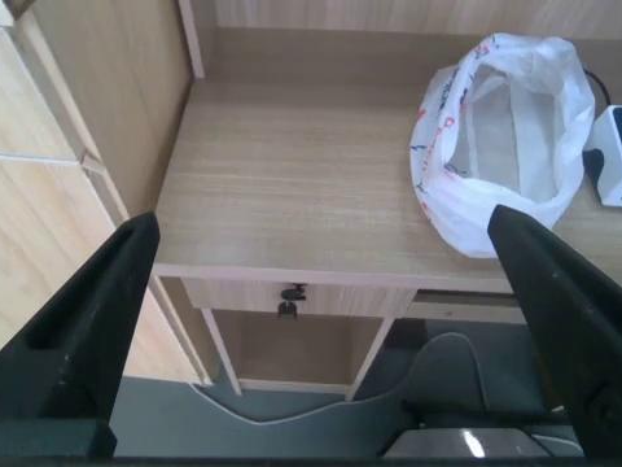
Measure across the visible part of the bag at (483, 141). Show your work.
Actual size ≈ 18.8 cm
Edges: (414, 129), (580, 159)
Apparent size = √((580 − 414)² + (159 − 129)²) = 169 px
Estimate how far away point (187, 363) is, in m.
0.88
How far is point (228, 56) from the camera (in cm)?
67.0
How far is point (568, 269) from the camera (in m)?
0.10
